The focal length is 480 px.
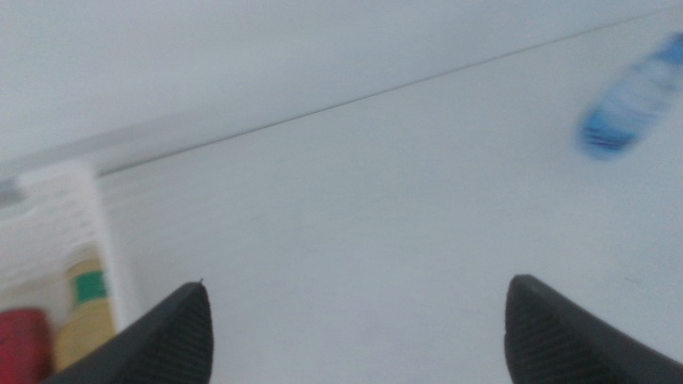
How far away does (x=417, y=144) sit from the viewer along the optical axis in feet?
1.978

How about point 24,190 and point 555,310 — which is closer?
point 555,310

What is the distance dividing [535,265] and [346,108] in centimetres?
29.8

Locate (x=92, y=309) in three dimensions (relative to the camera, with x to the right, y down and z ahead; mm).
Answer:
(-217, 98, 415)

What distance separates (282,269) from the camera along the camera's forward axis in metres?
0.512

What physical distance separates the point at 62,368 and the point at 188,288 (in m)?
0.349

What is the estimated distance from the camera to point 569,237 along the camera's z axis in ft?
1.779

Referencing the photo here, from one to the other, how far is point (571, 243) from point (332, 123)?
0.315 metres

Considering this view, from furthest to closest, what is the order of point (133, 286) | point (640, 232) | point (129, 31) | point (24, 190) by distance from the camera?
point (640, 232), point (133, 286), point (129, 31), point (24, 190)

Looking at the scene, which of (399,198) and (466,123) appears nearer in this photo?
(399,198)

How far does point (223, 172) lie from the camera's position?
0.573m

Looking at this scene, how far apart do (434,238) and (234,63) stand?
0.933 feet

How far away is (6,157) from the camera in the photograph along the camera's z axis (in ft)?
1.606

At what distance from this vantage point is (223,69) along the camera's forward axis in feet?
1.641

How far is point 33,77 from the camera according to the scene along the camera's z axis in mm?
426

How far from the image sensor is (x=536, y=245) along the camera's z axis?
0.535m

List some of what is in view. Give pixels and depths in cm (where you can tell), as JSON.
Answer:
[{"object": "water bottle", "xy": [630, 101]}, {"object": "red can", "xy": [19, 344], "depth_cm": 38.4}, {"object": "yellow tea bottle", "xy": [86, 319], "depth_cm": 40.8}, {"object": "dustbin", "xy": [64, 218], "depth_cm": 42.2}]

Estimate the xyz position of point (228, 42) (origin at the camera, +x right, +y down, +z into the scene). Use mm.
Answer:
(-115, -149, 473)
